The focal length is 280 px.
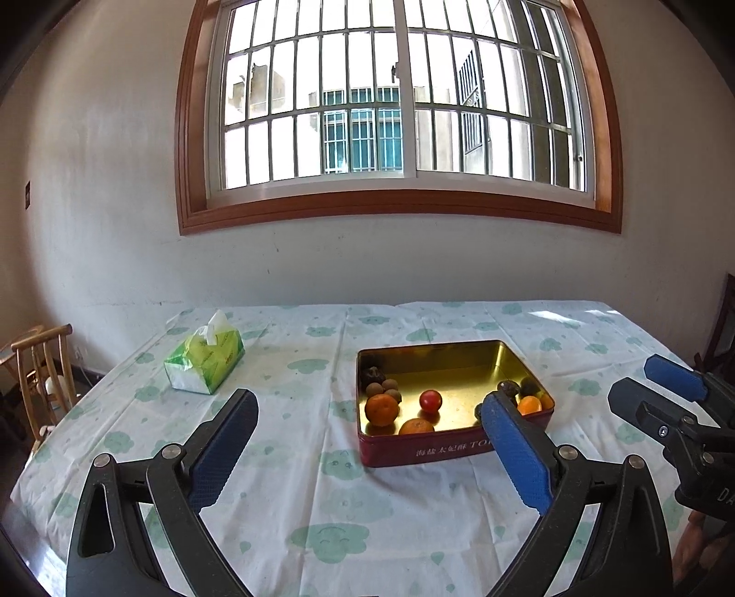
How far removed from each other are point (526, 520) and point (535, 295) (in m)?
0.761

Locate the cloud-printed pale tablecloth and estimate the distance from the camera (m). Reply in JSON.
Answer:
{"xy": [322, 496], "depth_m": 0.238}

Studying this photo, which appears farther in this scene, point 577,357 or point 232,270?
point 232,270

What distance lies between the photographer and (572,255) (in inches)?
28.86

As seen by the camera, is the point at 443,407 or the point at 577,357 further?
the point at 577,357

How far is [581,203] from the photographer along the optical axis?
73.9cm

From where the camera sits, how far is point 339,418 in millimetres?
347

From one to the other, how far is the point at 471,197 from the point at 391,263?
0.966 ft

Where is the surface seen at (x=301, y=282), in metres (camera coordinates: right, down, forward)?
(-0.202, -0.087, 0.826)

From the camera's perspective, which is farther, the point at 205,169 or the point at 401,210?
the point at 205,169

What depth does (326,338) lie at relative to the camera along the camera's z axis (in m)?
0.553

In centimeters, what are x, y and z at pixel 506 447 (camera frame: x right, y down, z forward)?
(5.0, 4.9, 8.5)

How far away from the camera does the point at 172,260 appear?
821 millimetres

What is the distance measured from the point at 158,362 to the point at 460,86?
1229 mm

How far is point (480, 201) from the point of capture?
2.290ft

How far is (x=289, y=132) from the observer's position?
2.801 ft

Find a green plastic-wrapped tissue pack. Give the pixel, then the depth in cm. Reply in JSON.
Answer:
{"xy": [205, 363], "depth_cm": 38.2}

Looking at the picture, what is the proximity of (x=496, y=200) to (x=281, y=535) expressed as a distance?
0.843 m

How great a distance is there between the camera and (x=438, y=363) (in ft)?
1.416
